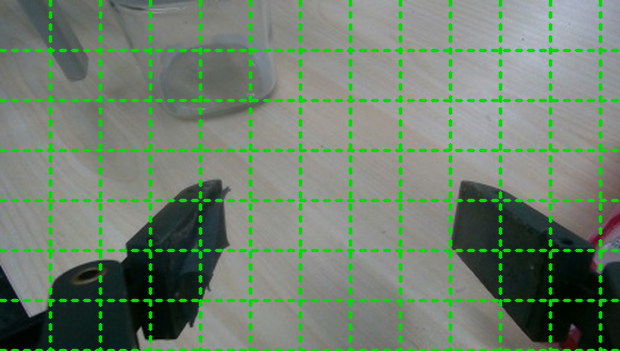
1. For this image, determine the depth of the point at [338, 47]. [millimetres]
I'd estimate 227mm.
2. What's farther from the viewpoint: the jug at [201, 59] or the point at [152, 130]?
the jug at [201, 59]
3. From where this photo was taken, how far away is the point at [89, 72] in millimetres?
I'd say 210mm.
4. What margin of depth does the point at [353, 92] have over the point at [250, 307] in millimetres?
Close to 72mm.
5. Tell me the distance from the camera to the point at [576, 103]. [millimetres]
Somewhere near 197mm.
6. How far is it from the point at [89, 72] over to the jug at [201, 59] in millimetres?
It's about 73mm.
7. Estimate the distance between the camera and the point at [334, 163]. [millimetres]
The camera is 169mm from the point at [334, 163].
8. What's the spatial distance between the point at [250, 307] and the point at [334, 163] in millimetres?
Approximately 82mm.
